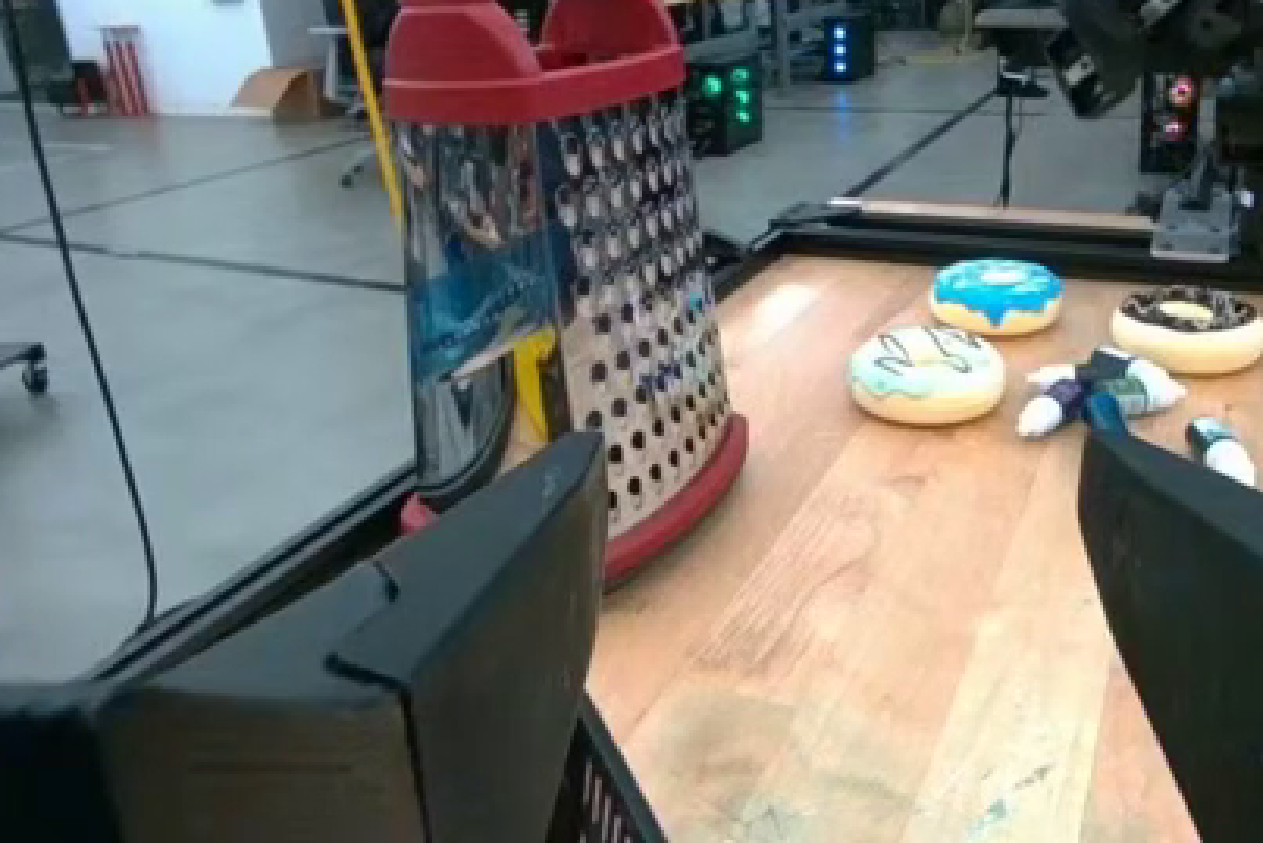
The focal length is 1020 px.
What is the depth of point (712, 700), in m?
0.351
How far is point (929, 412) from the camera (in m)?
0.520
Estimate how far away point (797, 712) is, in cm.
34.2
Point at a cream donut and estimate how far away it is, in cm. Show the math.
Position in the image: (922, 368)
Edges: (850, 376), (1004, 376)
Span in pixels = 1004 − 850 = 154 px
Physical span ≈ 8.0 cm
Depth = focal length × physical span ÷ span in pixels = 1020 × 8.0 ÷ 154 = 53.0 cm
